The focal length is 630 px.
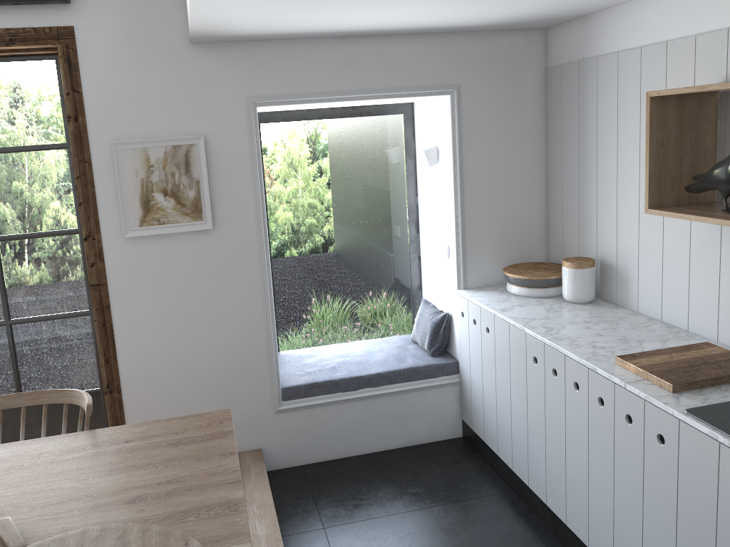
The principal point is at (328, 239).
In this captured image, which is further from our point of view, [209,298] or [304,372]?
[304,372]

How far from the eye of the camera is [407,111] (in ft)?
13.0

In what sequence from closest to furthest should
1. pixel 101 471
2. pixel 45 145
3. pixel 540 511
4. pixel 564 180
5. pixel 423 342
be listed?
1. pixel 101 471
2. pixel 540 511
3. pixel 45 145
4. pixel 564 180
5. pixel 423 342

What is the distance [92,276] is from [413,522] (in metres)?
1.95

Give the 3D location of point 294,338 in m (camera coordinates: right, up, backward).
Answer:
(-0.22, -0.63, -4.02)

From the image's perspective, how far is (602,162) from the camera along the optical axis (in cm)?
306

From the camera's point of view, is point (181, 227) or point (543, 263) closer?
point (181, 227)

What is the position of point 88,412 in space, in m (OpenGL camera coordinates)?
(-0.83, -0.59, -2.17)

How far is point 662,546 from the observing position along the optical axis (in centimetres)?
206

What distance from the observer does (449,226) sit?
11.7 feet

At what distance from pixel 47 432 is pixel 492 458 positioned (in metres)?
2.36

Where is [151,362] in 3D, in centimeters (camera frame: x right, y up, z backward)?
(-91, -64, -325)

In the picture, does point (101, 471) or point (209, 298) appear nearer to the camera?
point (101, 471)

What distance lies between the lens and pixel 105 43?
2.98 meters

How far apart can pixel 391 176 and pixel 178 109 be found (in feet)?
4.83

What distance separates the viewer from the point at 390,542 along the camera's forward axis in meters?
2.80

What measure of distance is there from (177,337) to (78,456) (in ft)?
4.41

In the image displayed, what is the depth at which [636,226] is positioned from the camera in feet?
9.44

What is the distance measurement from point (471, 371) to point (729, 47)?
6.43 feet

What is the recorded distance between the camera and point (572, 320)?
2871 mm

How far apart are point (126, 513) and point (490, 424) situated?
7.13 feet

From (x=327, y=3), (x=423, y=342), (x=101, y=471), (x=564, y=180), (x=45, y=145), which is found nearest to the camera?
(x=101, y=471)

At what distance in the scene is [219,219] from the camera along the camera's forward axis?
3217 mm
